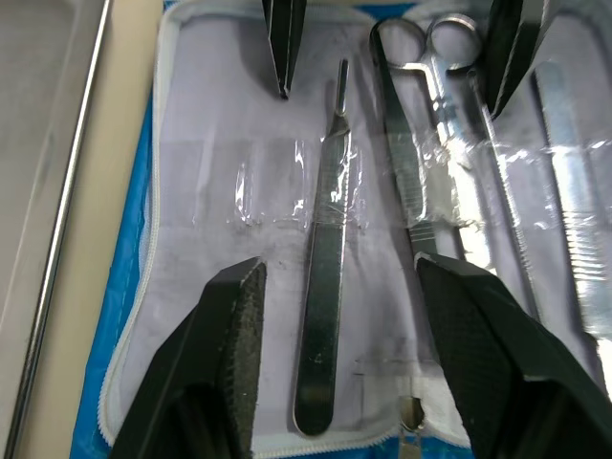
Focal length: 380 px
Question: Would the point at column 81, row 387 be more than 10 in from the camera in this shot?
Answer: Nope

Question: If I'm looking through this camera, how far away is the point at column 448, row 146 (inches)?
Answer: The depth is 5.1 in.

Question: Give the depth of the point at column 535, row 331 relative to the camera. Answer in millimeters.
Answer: It's 63 mm away.

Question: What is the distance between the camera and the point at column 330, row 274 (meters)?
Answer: Somewhere near 0.118 m.

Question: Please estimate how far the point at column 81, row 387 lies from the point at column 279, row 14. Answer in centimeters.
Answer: roughly 14.1 cm

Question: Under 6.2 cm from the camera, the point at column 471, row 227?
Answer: Nope

